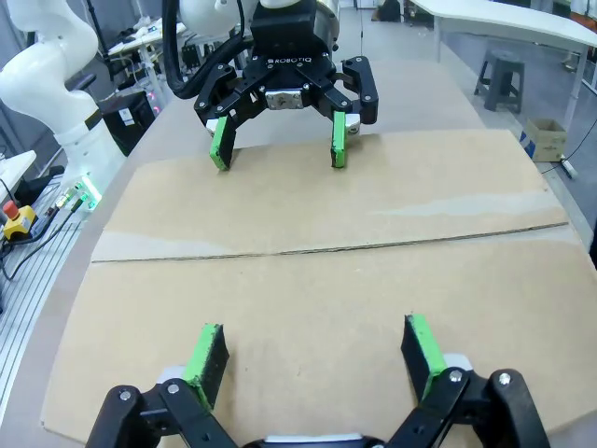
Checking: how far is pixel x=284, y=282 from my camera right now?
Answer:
18.3 cm.
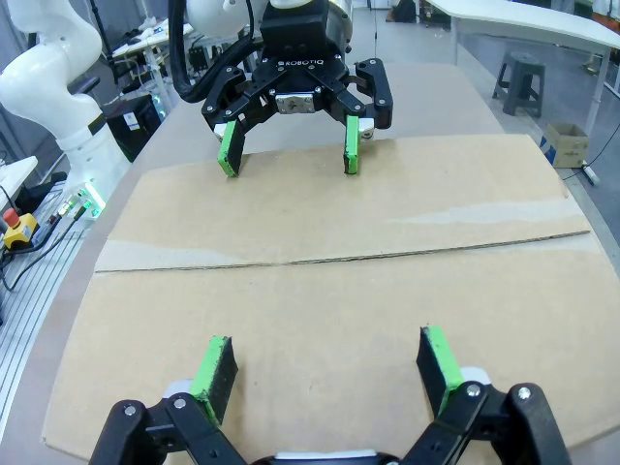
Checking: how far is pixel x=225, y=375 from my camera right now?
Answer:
12.8 cm.
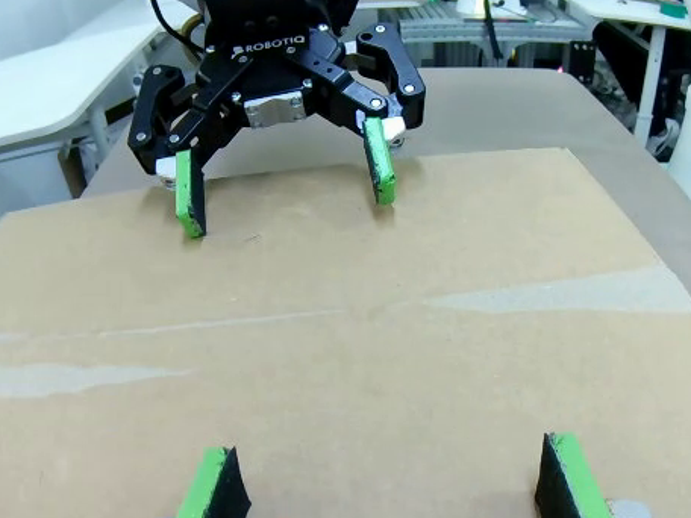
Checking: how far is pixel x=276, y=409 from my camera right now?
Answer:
16.7 cm.
